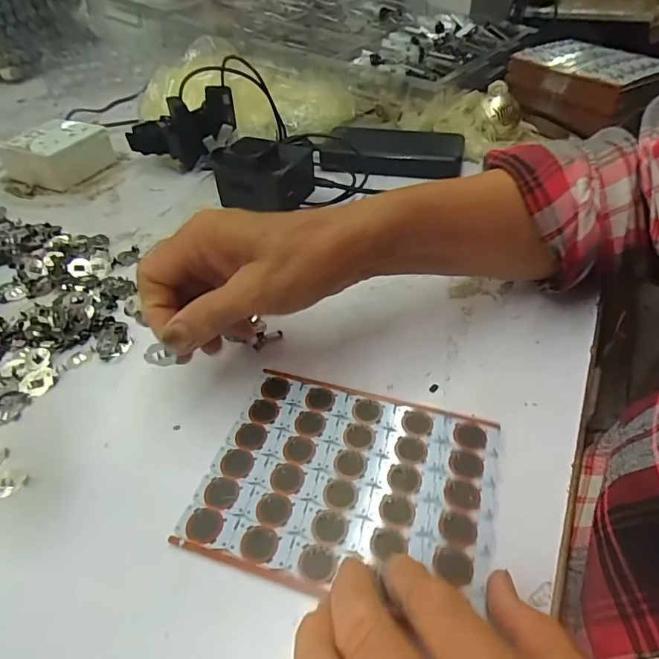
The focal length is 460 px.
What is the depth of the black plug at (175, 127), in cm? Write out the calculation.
Endpoints: (145, 155), (228, 86)
True size ≈ 12.2 cm
Apparent size = √((228 − 145)² + (155 − 86)²) = 108 px
Depth = focal length × true size ÷ apparent size = 460 × 12.2 ÷ 108 = 52.0 cm
